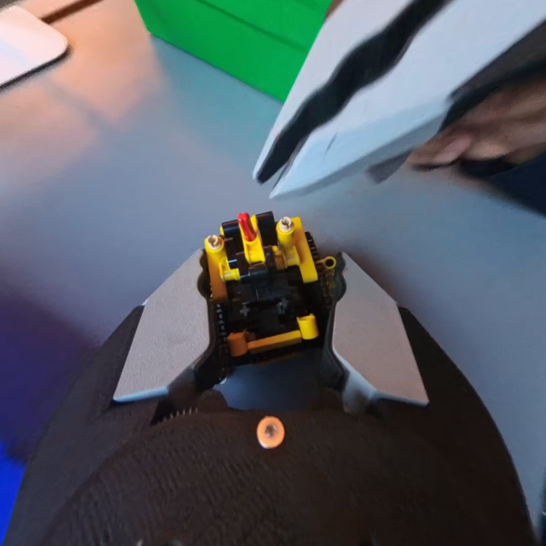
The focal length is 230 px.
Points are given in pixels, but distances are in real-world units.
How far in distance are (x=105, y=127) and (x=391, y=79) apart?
0.801ft

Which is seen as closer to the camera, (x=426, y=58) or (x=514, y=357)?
(x=426, y=58)

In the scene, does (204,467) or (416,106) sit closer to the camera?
(204,467)

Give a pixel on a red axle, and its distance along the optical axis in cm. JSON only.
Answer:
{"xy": [245, 226], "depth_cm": 10.4}

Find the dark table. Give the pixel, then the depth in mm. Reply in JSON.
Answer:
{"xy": [124, 212], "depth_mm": 180}

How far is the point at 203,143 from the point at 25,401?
0.222m

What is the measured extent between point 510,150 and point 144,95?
304mm

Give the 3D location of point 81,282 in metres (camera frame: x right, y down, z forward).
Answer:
(-0.133, 0.007, 0.159)

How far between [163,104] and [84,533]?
290 millimetres

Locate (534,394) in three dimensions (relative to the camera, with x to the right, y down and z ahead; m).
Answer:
(0.175, 0.081, 0.154)

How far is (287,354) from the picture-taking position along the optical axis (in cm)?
11.4

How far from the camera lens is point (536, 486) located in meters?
0.136

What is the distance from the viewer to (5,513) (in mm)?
100

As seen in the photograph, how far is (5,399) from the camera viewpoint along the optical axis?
0.132 metres

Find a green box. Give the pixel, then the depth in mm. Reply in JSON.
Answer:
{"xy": [236, 41], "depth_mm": 214}

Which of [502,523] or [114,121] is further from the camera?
[114,121]

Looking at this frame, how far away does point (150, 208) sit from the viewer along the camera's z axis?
184 mm

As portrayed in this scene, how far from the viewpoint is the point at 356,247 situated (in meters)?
0.184

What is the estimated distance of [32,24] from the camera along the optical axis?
9.75 inches

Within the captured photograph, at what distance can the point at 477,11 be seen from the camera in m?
0.069
